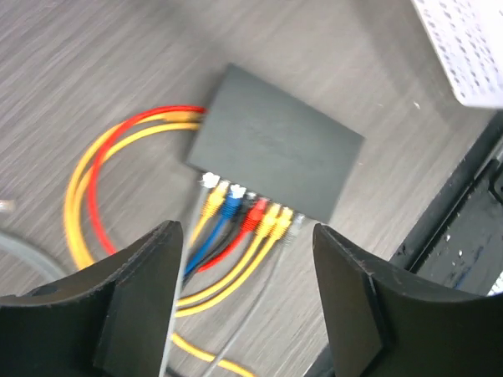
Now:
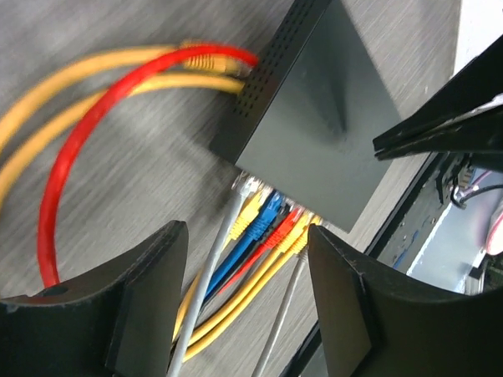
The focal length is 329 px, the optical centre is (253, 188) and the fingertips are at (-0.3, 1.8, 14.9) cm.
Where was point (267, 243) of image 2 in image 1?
[243, 227]
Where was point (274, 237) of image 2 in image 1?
[248, 222]
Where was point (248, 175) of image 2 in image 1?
[207, 172]
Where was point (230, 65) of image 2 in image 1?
[191, 115]
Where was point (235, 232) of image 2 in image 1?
[207, 215]
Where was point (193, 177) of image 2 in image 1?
[181, 184]
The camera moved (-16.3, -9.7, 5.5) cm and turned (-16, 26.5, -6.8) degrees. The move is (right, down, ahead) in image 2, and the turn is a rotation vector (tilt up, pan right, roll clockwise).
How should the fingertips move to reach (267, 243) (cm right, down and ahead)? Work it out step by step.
In image 1: (243, 227)
Lens distortion: small
With the camera's turn undone = (243, 227) rotated by (16, -26.5, 6.8) degrees = (75, 120)
Disparity in x = 75 - 267 = -192 px
Pixels from centre = 75 - 253 = -178 px
Depth = (focal length * move right - pixels from centre * move ahead) / disparity = (329 * (-16.3) - (-178) * 5.5) / (-192) = (-5362.7 - (-979)) / (-192) = -4383.7 / (-192) = 22.8 cm
Right of the camera = (x - centre x) * depth / focal length = (267 - 253) * 22.8 / 329 = 1.0 cm
Down from the camera = (y - centre y) * depth / focal length = (243 - 188) * 22.8 / 329 = 3.8 cm
From the fingertips = (right, down, depth) - fingertips = (1.0, 3.8, 22.8) - (-0.3, 1.8, 14.9) = (1.3, 2.0, 7.9) cm
If I closed now, would that point be between the fingertips? no
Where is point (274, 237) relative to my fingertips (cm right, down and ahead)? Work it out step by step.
In image 1: (248, 222)
Lens distortion: small
With the camera's turn undone = (248, 222) rotated by (16, -26.5, 6.8) degrees = (82, 115)
Disparity in x = 82 - 274 = -192 px
Pixels from centre = 82 - 253 = -171 px
Depth = (focal length * move right - pixels from centre * move ahead) / disparity = (329 * (-16.3) - (-171) * 5.5) / (-192) = (-5362.7 - (-940.5)) / (-192) = -4422.2 / (-192) = 23.0 cm
Right of the camera = (x - centre x) * depth / focal length = (274 - 253) * 23.0 / 329 = 1.5 cm
Down from the camera = (y - centre y) * depth / focal length = (237 - 188) * 23.0 / 329 = 3.4 cm
From the fingertips = (right, down, depth) - fingertips = (1.5, 3.4, 23.0) - (-0.3, 1.8, 14.9) = (1.8, 1.6, 8.1) cm
If I closed now, would that point be between the fingertips? no
